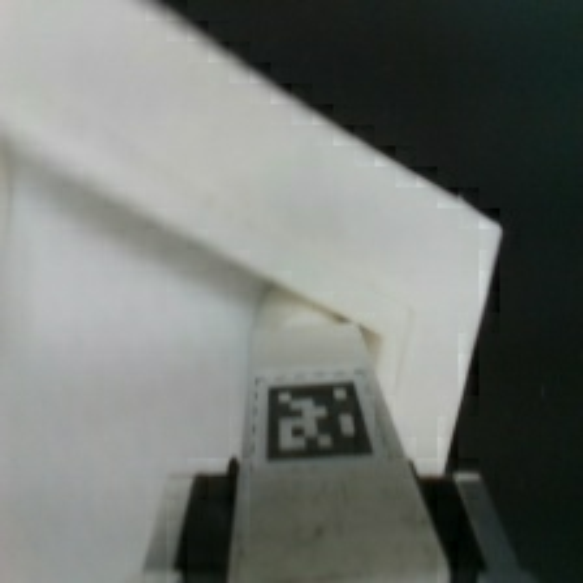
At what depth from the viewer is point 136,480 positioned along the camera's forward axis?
152 millimetres

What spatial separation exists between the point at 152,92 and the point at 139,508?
0.300 feet

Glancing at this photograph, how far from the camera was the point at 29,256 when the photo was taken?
0.449 ft

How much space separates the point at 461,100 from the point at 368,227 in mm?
51

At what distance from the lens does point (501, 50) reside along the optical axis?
0.450ft

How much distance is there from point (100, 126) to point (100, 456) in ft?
0.248

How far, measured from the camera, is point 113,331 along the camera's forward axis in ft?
0.468

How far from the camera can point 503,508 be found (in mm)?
165

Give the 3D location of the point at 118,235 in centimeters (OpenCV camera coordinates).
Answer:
(-5.9, -1.0, 13.7)

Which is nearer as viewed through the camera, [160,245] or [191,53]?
[191,53]

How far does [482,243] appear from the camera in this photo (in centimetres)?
11.7

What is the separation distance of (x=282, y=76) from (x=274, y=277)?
41 mm

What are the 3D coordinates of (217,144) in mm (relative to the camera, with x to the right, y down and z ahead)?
(-21, -21, 108)

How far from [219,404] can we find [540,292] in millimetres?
120

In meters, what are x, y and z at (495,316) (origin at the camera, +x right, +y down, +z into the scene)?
(0.074, 0.006, 0.152)

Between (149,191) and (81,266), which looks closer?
(149,191)

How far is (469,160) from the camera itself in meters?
0.142

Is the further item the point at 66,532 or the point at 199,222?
the point at 66,532

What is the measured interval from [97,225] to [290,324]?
0.068 metres

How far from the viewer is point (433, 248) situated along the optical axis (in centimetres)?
11.6

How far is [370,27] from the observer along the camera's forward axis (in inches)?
5.25
